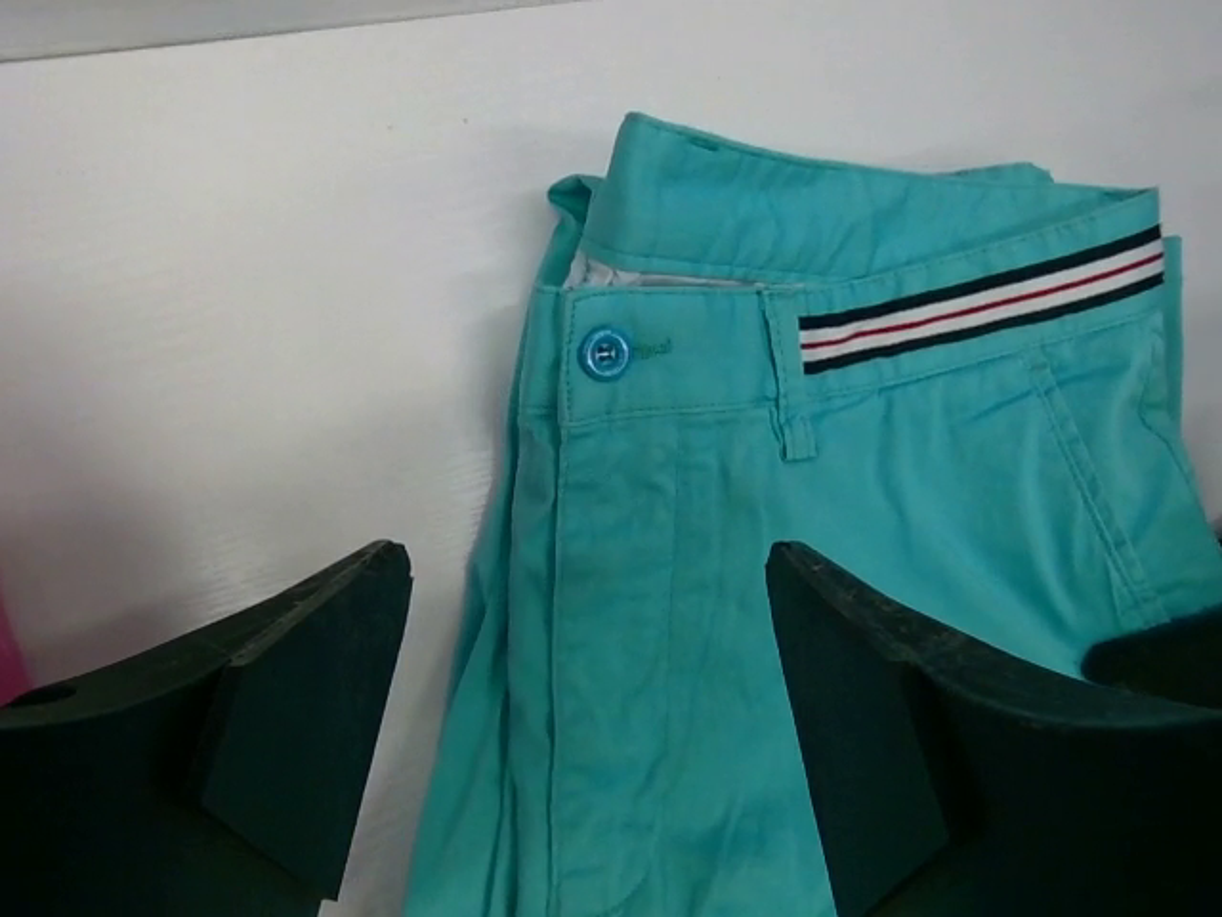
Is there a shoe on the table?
No, there's no shoe in view.
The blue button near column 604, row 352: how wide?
0.015 meters
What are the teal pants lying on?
The teal pants are lying on a white surface.
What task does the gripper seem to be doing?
Handling or folding clothing
